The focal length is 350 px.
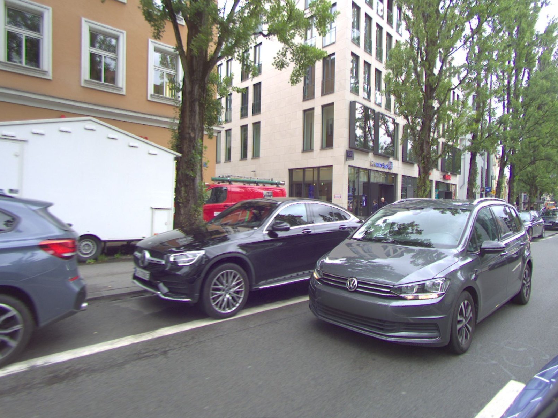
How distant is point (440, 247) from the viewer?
156 inches

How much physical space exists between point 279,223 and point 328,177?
33.0m

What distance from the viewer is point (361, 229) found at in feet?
16.7

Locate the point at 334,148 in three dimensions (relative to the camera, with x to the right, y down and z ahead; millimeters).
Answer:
(3923, -4107, 24429)

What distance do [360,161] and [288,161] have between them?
18.6ft

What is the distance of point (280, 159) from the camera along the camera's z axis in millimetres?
28612

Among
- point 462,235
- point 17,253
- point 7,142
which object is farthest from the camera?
point 7,142

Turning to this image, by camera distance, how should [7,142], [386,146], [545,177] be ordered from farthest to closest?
[545,177] → [386,146] → [7,142]

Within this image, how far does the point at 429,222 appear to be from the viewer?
21.2 feet

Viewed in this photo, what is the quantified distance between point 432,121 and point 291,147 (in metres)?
10.9

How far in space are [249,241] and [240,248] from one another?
168mm

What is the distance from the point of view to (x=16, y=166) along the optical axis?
21.9 feet

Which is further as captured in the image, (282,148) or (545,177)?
(545,177)

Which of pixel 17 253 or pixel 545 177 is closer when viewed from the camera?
pixel 17 253

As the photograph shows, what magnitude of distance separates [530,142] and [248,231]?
41.8 meters

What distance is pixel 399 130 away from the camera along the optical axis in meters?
29.4

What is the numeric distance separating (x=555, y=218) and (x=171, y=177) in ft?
88.2

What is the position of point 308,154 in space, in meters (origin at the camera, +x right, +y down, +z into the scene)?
(2.24, -4.00, 26.26)

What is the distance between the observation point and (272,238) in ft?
16.8

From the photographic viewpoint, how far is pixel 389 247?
421 centimetres

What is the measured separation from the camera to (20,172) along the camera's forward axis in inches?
263

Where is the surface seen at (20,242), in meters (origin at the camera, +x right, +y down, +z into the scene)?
(-2.42, 0.30, 3.17)
